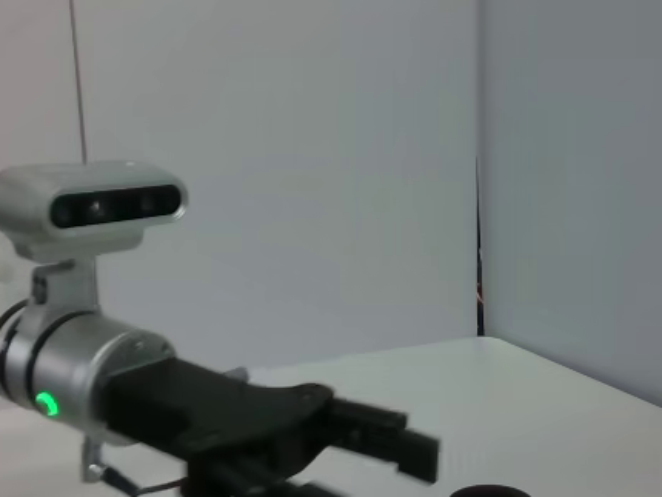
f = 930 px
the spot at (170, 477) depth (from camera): 66.4 cm.
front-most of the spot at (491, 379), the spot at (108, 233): The spot at (108, 233).
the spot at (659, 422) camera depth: 73.9 cm.
